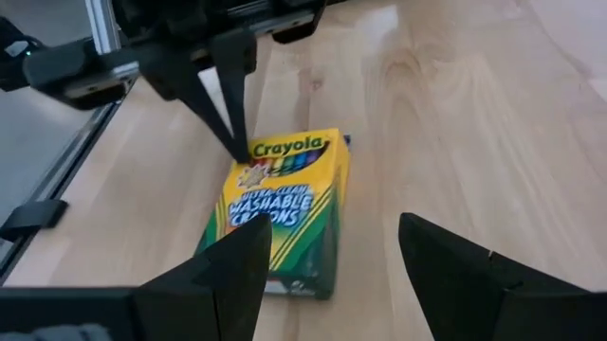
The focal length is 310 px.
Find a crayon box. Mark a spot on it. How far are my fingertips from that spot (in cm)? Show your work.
Where the fingertips would meet: at (335, 224), depth ≈ 10.9 cm
Crayon box: at (289, 185), depth ≈ 18.4 cm
Forward = object depth - fingertip depth = 18.4 - 10.9 = 7.5 cm
Right of the fingertips ≈ -2.0 cm
Down from the fingertips ≈ -1.1 cm
Straight-line distance = √(forward² + right² + down²) = √(7.5² + (-2.0)² + (-1.1)²) = 7.8 cm
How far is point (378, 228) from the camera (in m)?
0.174
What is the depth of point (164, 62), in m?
0.187
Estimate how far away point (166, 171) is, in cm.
25.6
